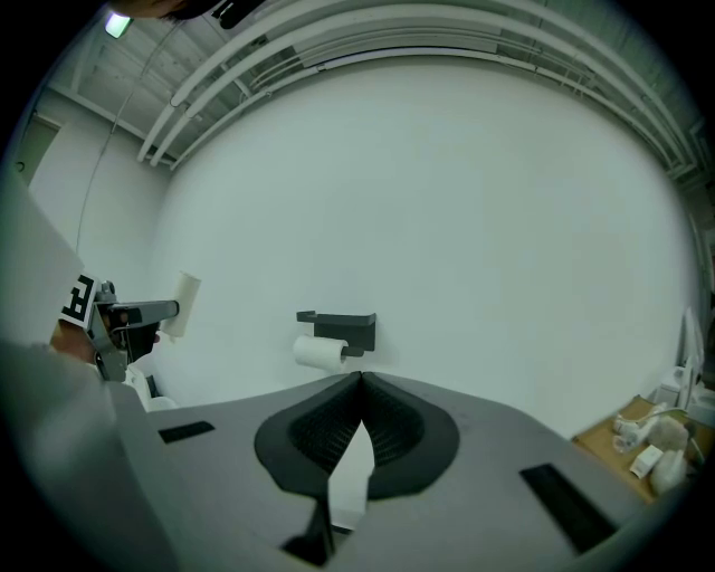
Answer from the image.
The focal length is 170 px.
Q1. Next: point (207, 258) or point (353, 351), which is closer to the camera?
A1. point (353, 351)

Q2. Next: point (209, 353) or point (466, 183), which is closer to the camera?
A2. point (466, 183)

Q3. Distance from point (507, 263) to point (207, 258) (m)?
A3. Around 1.137 m.

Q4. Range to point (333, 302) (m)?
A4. It's roughly 0.451 m from the lens.

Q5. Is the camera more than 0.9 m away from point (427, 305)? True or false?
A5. false

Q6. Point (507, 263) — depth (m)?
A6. It's about 0.350 m away.

